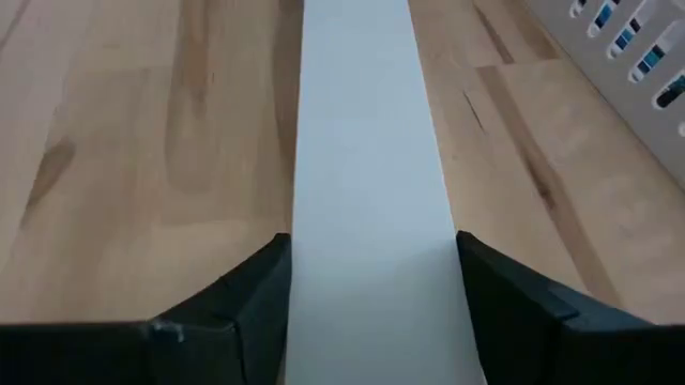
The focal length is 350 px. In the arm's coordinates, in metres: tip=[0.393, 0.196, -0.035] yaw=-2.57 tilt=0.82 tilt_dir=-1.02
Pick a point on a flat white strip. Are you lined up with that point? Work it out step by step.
Flat white strip: at (368, 214)
Spot straight below the gripper: (376, 252)
Gap right in the image ≈ -0.004 m
Gap up in the image ≈ 0.007 m
Image right, in the arm's axes = (cos(yaw), sin(yaw)) = (cos(-2.57), sin(-2.57)) = (-0.841, -0.541)
Image up, in the arm's axes = (-sin(yaw), cos(yaw)) = (0.541, -0.841)
Move = gap right × image right + gap up × image up = -0.004 × (-0.841, -0.541) + 0.007 × (0.541, -0.841) = (0.007, -0.004) m
Target = tip + move = (0.393, 0.196) + (0.007, -0.004) = (0.400, 0.192) m
Distance to move = √(0.007² + (-0.004)²) = 0.008 m
Lined up (within 0.02 m)? 0.008 < 0.02, so yes
